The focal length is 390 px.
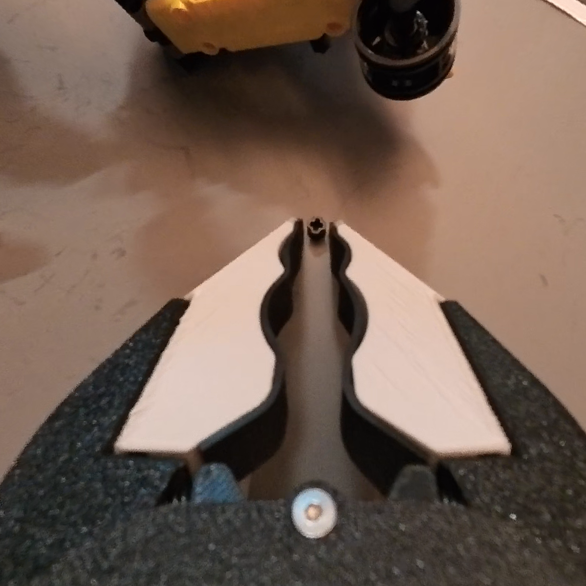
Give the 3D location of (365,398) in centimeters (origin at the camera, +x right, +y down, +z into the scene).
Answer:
(1.4, 1.9, 7.3)

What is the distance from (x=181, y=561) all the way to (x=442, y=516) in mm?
33

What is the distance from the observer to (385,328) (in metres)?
0.087

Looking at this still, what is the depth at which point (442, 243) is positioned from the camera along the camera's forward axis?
0.152 meters

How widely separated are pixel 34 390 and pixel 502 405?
0.513ft

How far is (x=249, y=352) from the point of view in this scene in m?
0.083

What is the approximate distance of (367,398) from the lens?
7.3cm

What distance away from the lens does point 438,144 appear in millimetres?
158

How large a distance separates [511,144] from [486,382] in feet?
0.419

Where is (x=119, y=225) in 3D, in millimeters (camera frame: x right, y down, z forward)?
(-69, -28, 163)

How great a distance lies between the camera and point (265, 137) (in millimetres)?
164

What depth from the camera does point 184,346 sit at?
85mm

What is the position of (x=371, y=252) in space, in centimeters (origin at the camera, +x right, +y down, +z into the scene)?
(2.3, -1.2, 11.2)

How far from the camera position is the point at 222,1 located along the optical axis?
11.8cm

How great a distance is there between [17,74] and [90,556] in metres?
0.203

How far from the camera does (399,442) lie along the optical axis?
0.068 m
